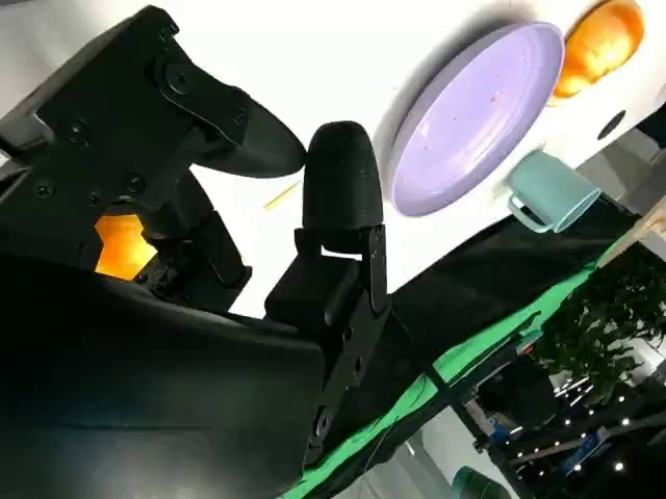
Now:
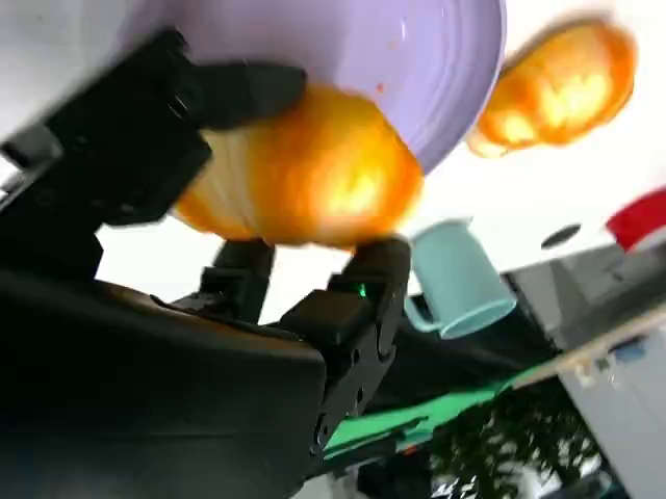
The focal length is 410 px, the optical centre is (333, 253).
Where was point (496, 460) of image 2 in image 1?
[603, 341]
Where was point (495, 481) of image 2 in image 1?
[609, 361]
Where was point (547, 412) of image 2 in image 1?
[638, 281]
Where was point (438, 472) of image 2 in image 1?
[552, 370]
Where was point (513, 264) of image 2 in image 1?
[578, 161]
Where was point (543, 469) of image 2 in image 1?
[653, 335]
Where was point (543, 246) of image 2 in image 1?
[599, 138]
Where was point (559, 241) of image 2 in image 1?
[610, 130]
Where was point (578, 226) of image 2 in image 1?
[622, 112]
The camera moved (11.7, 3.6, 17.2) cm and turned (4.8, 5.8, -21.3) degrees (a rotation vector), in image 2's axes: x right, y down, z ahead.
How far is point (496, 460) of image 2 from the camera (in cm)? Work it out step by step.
In image 1: (603, 341)
Lens distortion: small
Corrected for the turn = (603, 341) rotated by (-4.8, -5.8, 21.3) degrees = (501, 454)
Parallax in y = 454 - 460 = -6 px, too small to triangulate
Depth by eye ~ 379.1 cm
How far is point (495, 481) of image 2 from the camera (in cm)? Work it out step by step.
In image 1: (609, 361)
Lens distortion: small
Corrected for the turn = (609, 361) rotated by (-4.8, -5.8, 21.3) degrees = (500, 476)
Parallax in x = 500 - 495 = 5 px, too small to triangulate
Depth by eye ~ 377.2 cm
